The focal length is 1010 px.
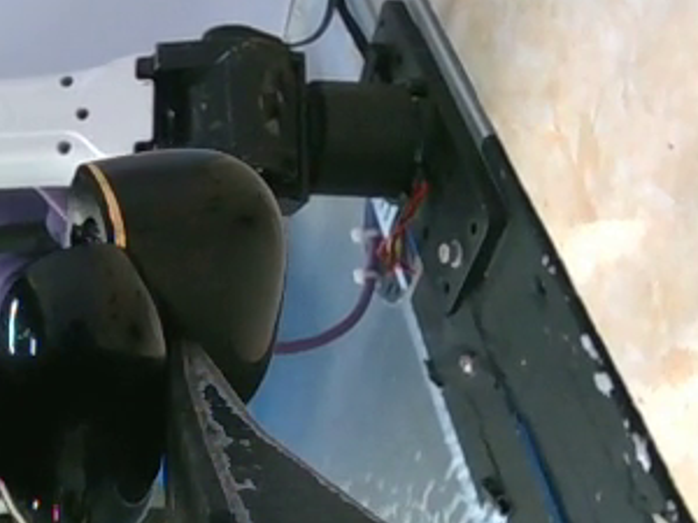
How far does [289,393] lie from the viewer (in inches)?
32.19

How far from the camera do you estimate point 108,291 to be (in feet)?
0.398

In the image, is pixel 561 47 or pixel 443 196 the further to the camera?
pixel 443 196

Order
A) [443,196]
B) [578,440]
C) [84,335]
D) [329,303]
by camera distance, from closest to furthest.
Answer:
[84,335] < [578,440] < [443,196] < [329,303]

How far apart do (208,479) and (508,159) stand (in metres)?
0.410

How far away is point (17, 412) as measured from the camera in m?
0.124

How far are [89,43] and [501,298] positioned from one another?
1.601ft

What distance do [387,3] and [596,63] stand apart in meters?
0.218

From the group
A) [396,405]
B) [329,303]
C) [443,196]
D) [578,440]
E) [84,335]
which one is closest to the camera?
[84,335]

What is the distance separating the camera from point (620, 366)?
0.404 metres

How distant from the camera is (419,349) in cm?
56.5

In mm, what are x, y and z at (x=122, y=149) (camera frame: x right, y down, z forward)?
(-113, -56, 494)

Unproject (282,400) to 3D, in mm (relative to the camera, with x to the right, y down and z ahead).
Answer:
(-57, 114, 838)

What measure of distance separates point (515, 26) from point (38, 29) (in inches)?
18.44

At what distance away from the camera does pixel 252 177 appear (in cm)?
14.8

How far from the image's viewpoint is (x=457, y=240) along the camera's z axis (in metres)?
0.519

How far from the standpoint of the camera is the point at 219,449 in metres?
0.101

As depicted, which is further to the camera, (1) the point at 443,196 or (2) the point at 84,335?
(1) the point at 443,196

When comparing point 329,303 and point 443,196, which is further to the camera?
point 329,303

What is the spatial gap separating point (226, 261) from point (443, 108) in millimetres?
411

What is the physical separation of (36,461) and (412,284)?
0.457m

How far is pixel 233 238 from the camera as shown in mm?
142

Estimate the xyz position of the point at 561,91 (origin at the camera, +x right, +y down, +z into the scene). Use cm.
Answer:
(8.5, -7.1, 44.5)
